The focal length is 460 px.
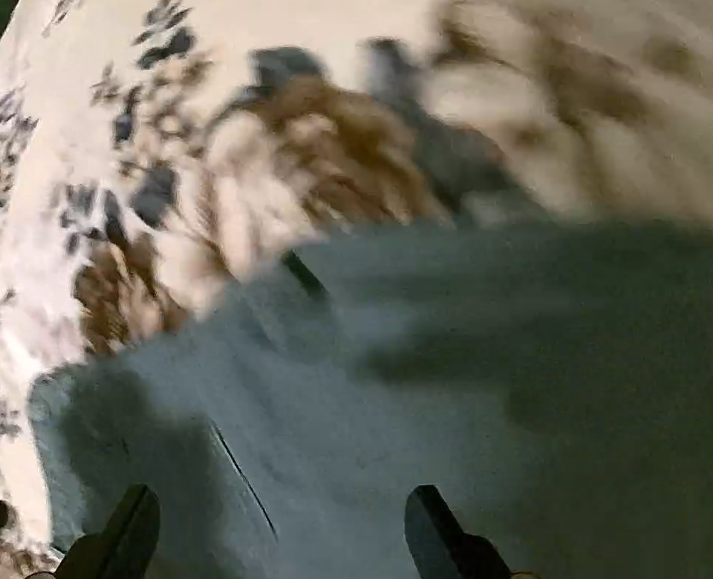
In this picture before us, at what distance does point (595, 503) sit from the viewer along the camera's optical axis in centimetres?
14.5

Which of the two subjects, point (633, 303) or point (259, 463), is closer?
point (633, 303)

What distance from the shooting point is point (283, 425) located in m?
0.210

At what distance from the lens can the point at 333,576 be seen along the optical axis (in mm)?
193

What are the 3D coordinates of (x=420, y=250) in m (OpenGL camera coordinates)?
(0.026, 0.016, -0.184)

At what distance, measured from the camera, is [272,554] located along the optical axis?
209 mm

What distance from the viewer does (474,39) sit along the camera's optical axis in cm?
18.0

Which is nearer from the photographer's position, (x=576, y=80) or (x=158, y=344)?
(x=576, y=80)

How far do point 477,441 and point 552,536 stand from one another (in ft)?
0.169

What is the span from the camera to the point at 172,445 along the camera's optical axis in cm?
24.5

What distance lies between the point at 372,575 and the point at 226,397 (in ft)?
0.387

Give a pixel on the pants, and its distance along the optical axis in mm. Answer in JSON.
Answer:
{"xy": [543, 404], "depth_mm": 158}

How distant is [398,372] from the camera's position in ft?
0.608

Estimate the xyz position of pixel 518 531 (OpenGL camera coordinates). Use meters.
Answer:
(0.069, -0.092, -0.157)

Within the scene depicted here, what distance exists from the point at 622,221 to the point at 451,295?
0.247 ft

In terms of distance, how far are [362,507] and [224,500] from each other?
0.286 feet

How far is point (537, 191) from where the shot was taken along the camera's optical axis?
0.551 ft
